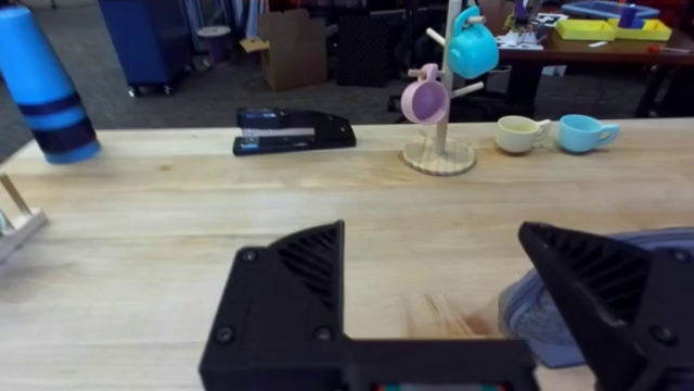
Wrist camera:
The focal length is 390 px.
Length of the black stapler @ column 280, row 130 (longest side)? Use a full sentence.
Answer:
Judging from the image, the black stapler @ column 280, row 130 is about 6.4 inches long.
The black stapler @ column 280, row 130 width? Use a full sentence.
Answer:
The black stapler @ column 280, row 130 has a width of 2.3 inches.
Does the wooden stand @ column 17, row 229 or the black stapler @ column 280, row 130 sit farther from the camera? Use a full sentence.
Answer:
Comparing the black stapler @ column 280, row 130 and the wooden stand @ column 17, row 229, the more distant object is the black stapler.
